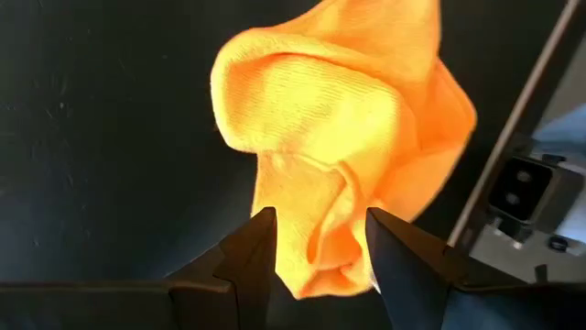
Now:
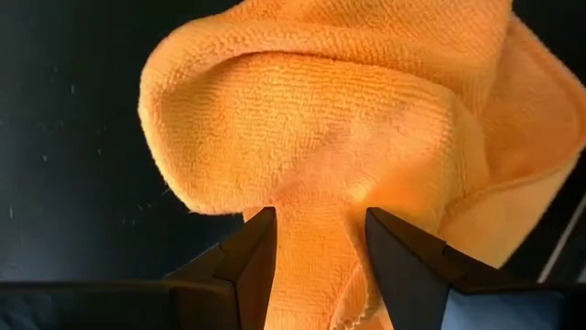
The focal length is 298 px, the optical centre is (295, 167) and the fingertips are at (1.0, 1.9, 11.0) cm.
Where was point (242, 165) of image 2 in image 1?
[268, 119]
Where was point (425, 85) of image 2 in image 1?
[386, 88]
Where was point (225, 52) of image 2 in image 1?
[275, 49]
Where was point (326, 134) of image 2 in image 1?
[323, 106]
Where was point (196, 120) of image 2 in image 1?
[245, 87]
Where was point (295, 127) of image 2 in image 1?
[306, 101]
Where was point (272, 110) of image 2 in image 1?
[294, 88]
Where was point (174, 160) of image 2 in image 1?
[226, 109]
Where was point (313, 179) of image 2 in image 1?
[310, 135]
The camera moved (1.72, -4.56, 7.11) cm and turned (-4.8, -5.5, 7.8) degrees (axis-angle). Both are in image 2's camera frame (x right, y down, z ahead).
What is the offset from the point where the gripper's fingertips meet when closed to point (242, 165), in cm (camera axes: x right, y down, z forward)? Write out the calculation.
Match in image 1: (268, 119)
Lens distortion: small
With the camera's turn undone = (268, 119) rotated by (4.8, 5.5, -7.8) degrees = (288, 96)
Parallax in y = 96 - 165 = -69 px
Pixels from centre = 96 - 167 = -71 px
Depth = (focal length * move down - pixels from centre * move ahead) / parallax = (298 * (-4.56) - (-71) * 7.11) / (-69) = (-1358.88 - (-504.81)) / (-69) = -854.07 / (-69) = 12.4 cm
Right of the camera = (x - centre x) * depth / focal length = (242 - 295) * 12.4 / 298 = -2.2 cm
Down from the camera = (y - centre y) * depth / focal length = (165 - 167) * 12.4 / 298 = -0.1 cm
From the fingertips = (right, down, depth) - fingertips = (-2.2, -0.1, 12.4) - (1.0, 1.9, 11.0) = (-3.2, -2.0, 1.4) cm
Would closing now pinch that exact spot? no
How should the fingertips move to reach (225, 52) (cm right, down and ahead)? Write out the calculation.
Match in image 1: (275, 49)
Lens distortion: small
With the camera's turn undone = (275, 49) rotated by (4.8, 5.5, -7.8) degrees = (285, 22)
Parallax in x = 285 - 225 = 60 px
Pixels from centre = 285 - 295 = -10 px
Depth = (focal length * move right - pixels from centre * move ahead) / parallax = (298 * 1.72 - (-10) * 7.11) / 60 = (512.56 - (-71.1)) / 60 = 583.66 / 60 = 9.7 cm
Right of the camera = (x - centre x) * depth / focal length = (225 - 295) * 9.7 / 298 = -2.3 cm
Down from the camera = (y - centre y) * depth / focal length = (52 - 167) * 9.7 / 298 = -3.7 cm
From the fingertips = (right, down, depth) - fingertips = (-2.3, -3.7, 9.7) - (1.0, 1.9, 11.0) = (-3.3, -5.6, -1.3) cm
Would closing now pinch that exact spot? no
